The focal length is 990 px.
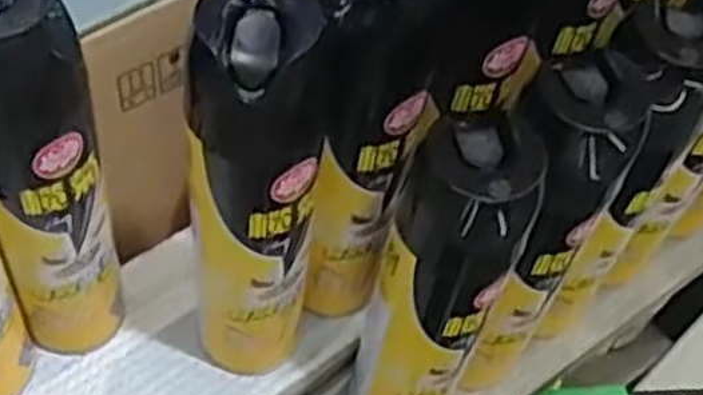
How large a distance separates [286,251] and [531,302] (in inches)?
6.12

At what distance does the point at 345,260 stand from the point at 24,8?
25.5cm

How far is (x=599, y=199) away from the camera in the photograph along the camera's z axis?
1.671 ft

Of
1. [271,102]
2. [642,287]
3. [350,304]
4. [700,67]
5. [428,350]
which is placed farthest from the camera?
[642,287]

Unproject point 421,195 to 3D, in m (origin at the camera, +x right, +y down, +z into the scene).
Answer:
(0.032, -0.001, 0.458)

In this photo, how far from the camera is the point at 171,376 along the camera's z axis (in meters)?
0.604

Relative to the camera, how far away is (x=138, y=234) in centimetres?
65.0

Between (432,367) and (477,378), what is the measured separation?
0.312 feet

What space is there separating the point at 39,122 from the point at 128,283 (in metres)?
0.219

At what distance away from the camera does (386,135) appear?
490mm

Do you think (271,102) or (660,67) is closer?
(271,102)

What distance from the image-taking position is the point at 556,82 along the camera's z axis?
46.8 cm

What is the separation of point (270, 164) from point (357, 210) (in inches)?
4.06

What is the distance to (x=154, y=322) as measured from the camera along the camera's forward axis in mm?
623

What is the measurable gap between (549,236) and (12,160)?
27.0 cm

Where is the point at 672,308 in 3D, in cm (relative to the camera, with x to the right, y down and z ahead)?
(33.4, 11.7, 105.7)

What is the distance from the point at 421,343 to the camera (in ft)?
1.788

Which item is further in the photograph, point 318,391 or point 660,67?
point 318,391

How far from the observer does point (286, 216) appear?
0.479 metres

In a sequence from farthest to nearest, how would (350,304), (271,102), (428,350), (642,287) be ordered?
(642,287) → (350,304) → (428,350) → (271,102)

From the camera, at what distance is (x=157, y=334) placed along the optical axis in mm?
621

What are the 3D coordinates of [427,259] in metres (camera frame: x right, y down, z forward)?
(0.037, 0.030, 0.487)

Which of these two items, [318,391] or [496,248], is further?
[318,391]
